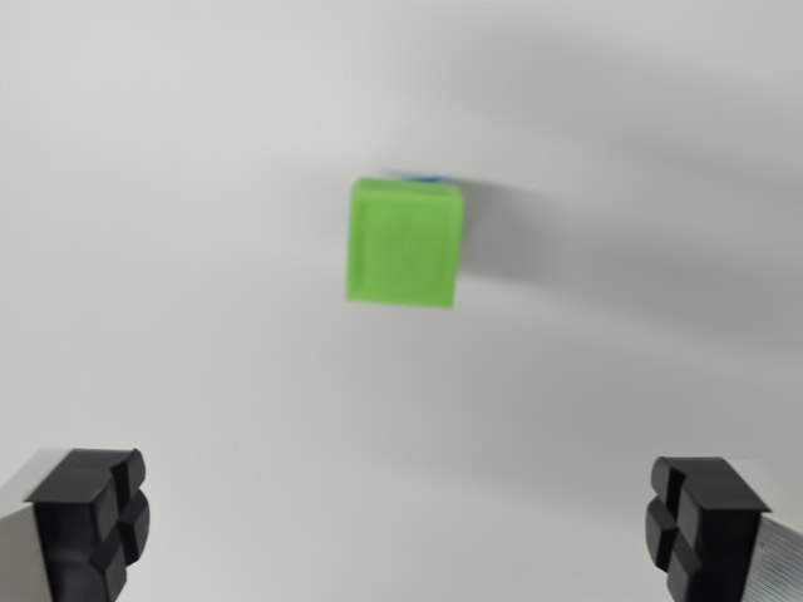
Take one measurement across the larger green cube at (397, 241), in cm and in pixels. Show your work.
Physical span: about 5.2 cm
Edge pixels: (350, 239), (459, 245)
Apparent span = sqrt((459 - 350)^2 + (245 - 239)^2) = 109 px
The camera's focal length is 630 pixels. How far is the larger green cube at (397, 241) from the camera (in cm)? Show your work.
Distance = focal length * physical span / apparent span = 630 * 5.2 / 109 = 30.1 cm
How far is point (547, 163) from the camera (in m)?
0.393
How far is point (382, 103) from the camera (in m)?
0.384
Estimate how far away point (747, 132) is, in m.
0.386
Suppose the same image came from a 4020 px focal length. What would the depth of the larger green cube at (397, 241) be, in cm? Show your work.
Distance = focal length * physical span / apparent span = 4020 * 5.2 / 109 = 191.8 cm
